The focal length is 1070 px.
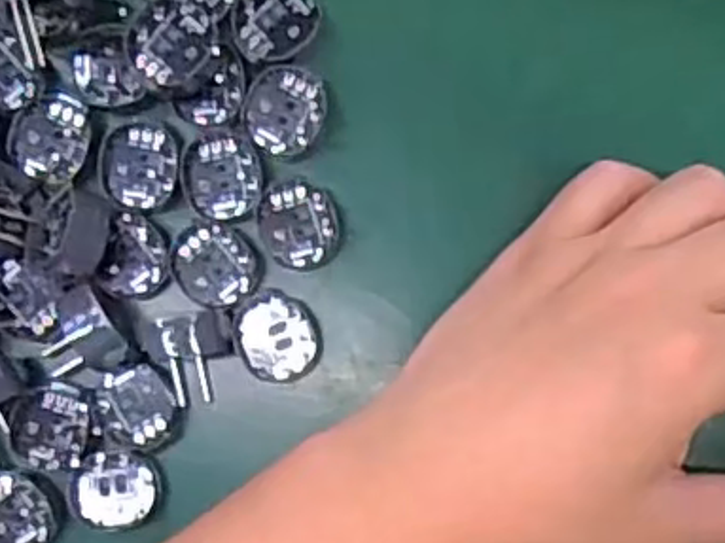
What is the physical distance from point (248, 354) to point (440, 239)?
72 millimetres

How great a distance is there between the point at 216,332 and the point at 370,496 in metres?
0.08

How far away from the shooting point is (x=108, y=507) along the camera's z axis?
34.0cm

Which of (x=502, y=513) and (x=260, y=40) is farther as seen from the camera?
(x=260, y=40)

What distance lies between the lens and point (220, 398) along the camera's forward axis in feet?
1.14

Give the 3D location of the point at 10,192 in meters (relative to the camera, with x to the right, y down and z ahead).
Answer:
(-0.110, -0.024, 0.348)

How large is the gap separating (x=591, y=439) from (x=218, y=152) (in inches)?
5.93

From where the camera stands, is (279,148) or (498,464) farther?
(279,148)

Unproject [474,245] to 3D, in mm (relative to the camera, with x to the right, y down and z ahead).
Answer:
(37, -8, 350)

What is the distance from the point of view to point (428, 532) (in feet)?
0.94

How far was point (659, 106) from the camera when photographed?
347 mm

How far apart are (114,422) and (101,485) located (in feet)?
0.07

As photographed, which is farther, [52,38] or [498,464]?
[52,38]

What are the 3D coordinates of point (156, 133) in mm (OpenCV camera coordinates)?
(-65, -43, 353)

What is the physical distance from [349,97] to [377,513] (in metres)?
0.14

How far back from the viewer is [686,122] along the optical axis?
34.7 centimetres

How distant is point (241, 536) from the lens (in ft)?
0.97

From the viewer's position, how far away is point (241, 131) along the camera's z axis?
34.7 cm

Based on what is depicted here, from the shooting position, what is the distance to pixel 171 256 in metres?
0.34

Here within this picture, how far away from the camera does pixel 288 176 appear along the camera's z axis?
348 millimetres

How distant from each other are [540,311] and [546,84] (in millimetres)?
85
